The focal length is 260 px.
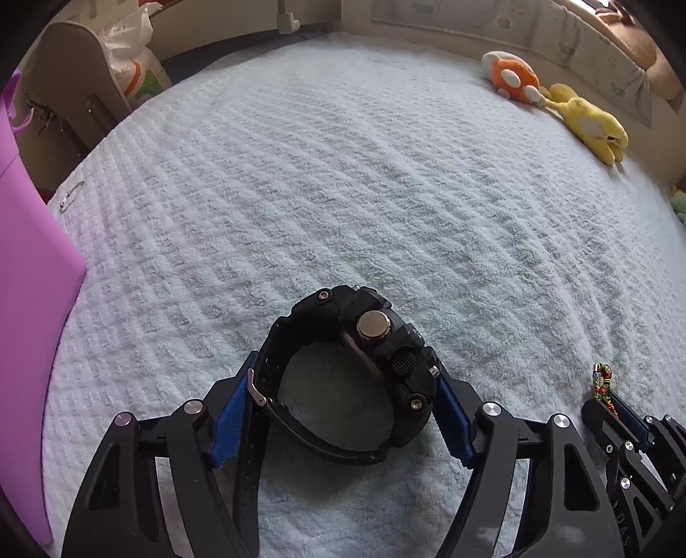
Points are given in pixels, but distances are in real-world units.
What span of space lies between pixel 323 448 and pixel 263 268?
9.3 centimetres

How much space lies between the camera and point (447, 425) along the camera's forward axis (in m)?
0.080

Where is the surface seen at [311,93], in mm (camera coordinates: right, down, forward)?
(-39, -236, 256)

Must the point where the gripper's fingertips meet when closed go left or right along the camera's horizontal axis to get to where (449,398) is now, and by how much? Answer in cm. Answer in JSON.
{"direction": "right", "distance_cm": 3.7}

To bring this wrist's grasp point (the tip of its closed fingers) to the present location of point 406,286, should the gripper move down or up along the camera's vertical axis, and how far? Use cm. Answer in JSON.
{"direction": "up", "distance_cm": 3.5}

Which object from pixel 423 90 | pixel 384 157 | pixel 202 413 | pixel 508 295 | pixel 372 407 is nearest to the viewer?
pixel 202 413

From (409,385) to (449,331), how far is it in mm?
51

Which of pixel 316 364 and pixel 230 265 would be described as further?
pixel 230 265

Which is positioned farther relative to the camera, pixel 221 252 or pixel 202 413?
pixel 221 252

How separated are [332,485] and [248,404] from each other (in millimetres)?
50

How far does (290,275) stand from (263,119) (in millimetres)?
193

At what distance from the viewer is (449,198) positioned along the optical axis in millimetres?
164

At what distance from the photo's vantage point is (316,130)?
206 mm

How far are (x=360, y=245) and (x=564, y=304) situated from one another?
13.8 centimetres

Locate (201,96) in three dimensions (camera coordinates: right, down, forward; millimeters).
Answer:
(-217, -291, 279)

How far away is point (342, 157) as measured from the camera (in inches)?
7.24

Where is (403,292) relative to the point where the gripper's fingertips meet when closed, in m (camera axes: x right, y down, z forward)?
(0.031, -0.032, 0.001)

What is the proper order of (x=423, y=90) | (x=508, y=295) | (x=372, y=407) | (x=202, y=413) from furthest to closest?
(x=423, y=90), (x=508, y=295), (x=372, y=407), (x=202, y=413)

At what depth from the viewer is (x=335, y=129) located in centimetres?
20.7

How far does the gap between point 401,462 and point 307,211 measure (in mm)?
145

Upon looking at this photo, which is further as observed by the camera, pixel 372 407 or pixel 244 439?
pixel 372 407

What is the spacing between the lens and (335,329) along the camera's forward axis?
0.095 meters

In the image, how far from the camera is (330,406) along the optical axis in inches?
4.13

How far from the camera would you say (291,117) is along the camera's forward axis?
0.726 feet

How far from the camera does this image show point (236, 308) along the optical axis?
124 mm

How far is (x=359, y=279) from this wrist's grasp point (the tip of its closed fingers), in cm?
4.0

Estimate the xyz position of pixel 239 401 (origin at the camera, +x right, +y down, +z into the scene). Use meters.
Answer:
(-0.037, 0.041, 0.082)
